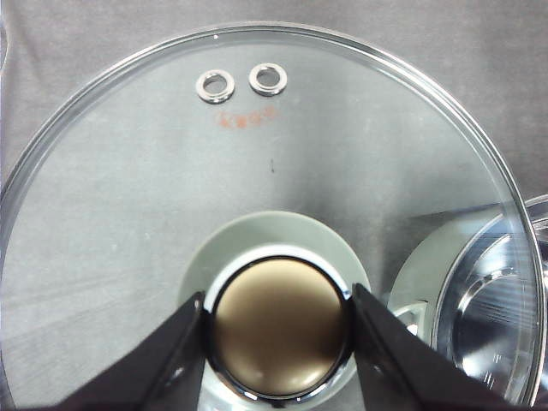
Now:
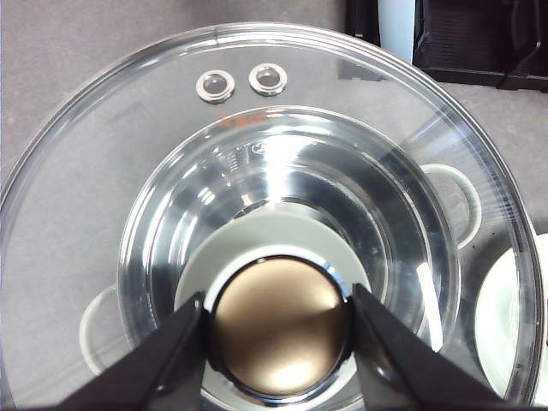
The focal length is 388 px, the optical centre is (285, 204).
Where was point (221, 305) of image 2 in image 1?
moved
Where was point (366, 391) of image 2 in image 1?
on the gripper
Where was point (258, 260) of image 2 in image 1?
moved
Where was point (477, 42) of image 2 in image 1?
out of view
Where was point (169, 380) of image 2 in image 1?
on the gripper
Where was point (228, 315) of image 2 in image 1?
moved
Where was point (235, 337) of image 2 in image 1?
moved
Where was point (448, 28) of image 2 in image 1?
out of view
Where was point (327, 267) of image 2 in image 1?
moved
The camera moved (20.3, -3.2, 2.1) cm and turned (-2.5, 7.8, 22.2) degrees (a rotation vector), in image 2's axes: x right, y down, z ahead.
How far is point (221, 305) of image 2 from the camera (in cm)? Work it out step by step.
Match in image 1: it moved, so can't triangulate
Depth ≈ 11.1 cm
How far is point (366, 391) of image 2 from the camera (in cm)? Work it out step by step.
Match in image 1: it moves with the camera, so can't triangulate
Depth ≈ 10.5 cm
